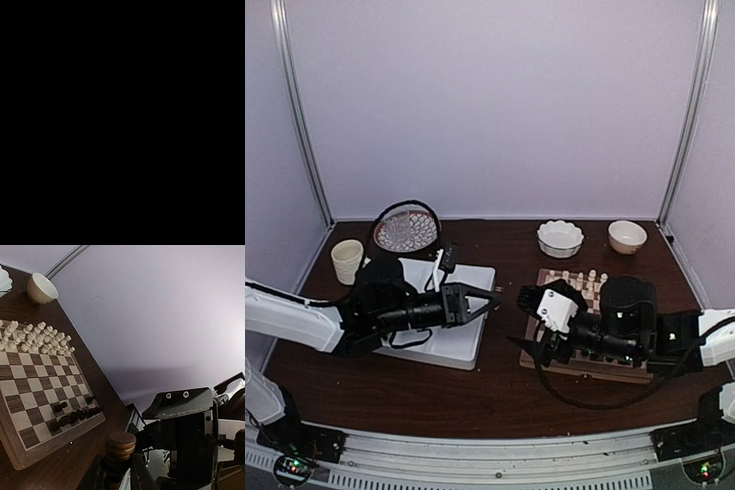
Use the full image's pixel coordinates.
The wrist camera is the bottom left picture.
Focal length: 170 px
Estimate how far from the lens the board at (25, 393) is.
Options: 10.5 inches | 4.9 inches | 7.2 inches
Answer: 10.5 inches
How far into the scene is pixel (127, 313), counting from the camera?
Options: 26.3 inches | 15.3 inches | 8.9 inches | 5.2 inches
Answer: 26.3 inches
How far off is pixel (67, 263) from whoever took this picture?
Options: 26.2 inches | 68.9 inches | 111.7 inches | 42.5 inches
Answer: 26.2 inches
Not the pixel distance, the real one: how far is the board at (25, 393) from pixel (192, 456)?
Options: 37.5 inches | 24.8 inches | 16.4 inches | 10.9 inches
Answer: 10.9 inches
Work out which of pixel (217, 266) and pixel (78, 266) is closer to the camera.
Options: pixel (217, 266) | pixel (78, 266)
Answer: pixel (217, 266)
